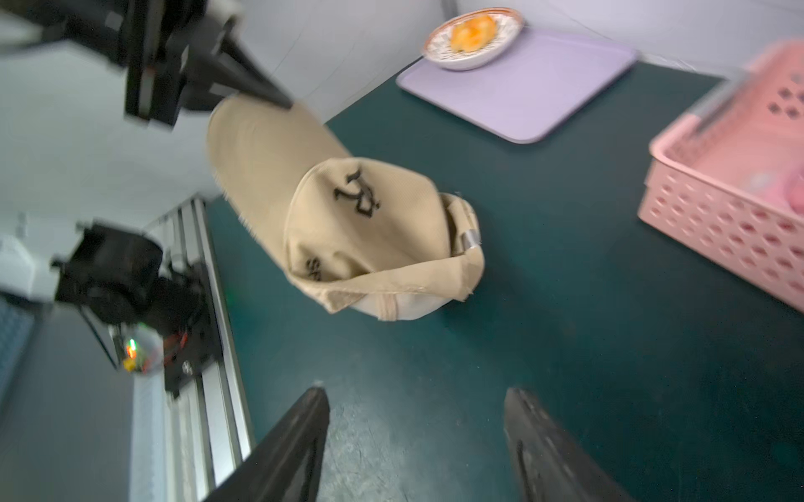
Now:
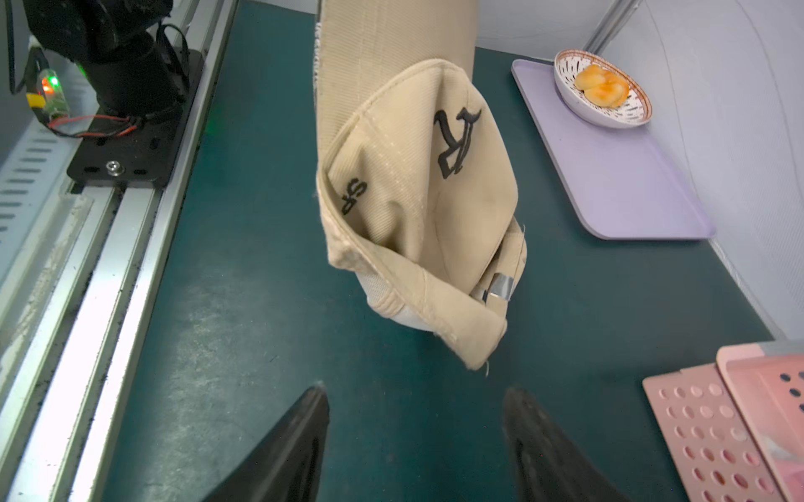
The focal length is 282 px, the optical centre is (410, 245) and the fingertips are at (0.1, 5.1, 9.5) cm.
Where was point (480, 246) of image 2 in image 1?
[431, 230]
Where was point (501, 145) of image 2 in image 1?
[393, 167]
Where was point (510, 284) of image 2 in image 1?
[473, 233]
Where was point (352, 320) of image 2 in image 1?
[381, 346]
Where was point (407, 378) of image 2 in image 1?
[443, 356]
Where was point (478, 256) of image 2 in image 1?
[434, 237]
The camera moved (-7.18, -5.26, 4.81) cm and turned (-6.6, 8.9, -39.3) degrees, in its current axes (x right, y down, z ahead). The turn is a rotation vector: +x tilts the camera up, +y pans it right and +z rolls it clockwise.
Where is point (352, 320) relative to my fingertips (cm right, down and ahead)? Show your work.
Match in image 1: (381, 346)
Lens distortion: small, but non-square pixels can throw off triangulation
Depth by eye ≈ 26.3 cm
Right of the camera ≈ -5.4 cm
Down from the camera ≈ 6.6 cm
From the fingertips = (right, down, depth) − fingertips = (-5.4, 6.6, 26.3) − (0.1, 5.1, 9.5) = (-5.5, 1.5, 16.8) cm
Between the fingers? no
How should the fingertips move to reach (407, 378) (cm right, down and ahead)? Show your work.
Match in image 1: (443, 356)
Lens distortion: small
Without the rotation = (443, 356) rotated by (6.6, -8.9, 39.3) degrees = (337, 305)
Shift in y = 305 − 378 = -73 px
Pixels from centre = 305 − 245 = 60 px
Depth = (focal length × move down − pixels from centre × move ahead) ÷ shift = (282 × (-5.26) − 60 × 4.81) ÷ (-73) = (-1483.32 − 288.6) ÷ (-73) = -1771.92 ÷ (-73) = 24.3 cm
Right of the camera ≈ -0.2 cm
Down from the camera ≈ 10.7 cm
From the fingertips = (right, down, depth) − fingertips = (-0.2, 10.7, 24.3) − (0.1, 5.1, 9.5) = (-0.3, 5.6, 14.8) cm
Between the fingers? no
